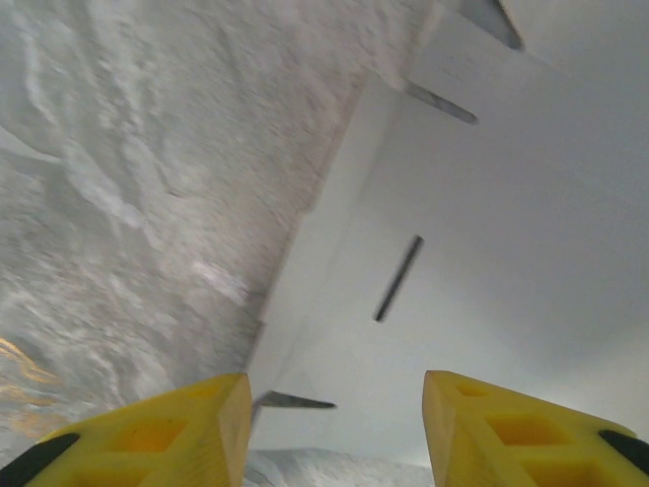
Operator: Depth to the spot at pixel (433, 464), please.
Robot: 8.6 cm
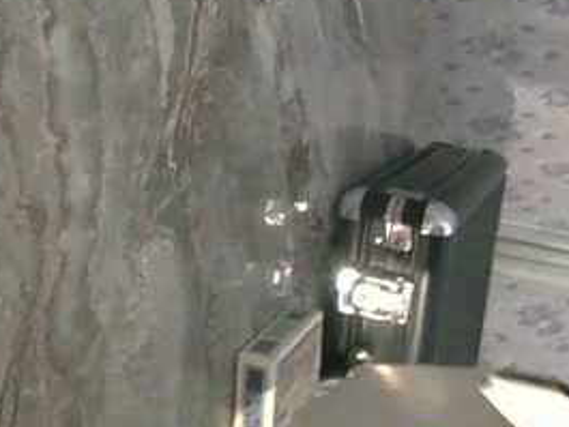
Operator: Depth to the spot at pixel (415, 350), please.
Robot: 45.1 cm
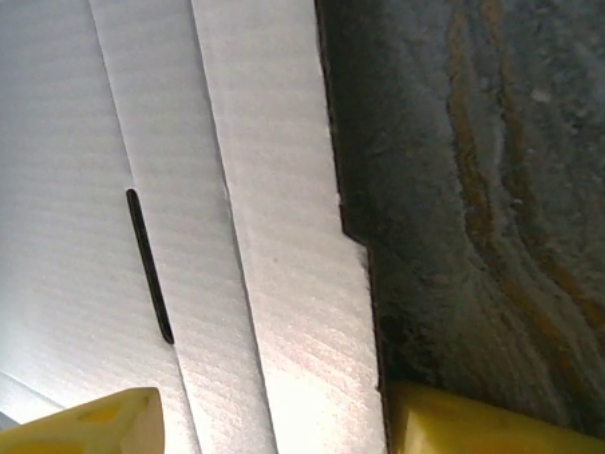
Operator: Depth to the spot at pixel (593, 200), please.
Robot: 6.4 cm
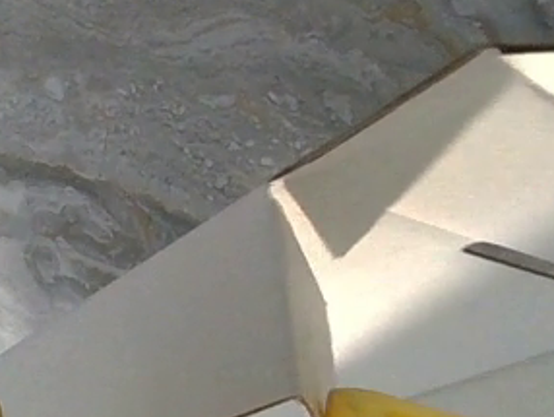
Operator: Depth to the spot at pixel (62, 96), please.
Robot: 28.5 cm
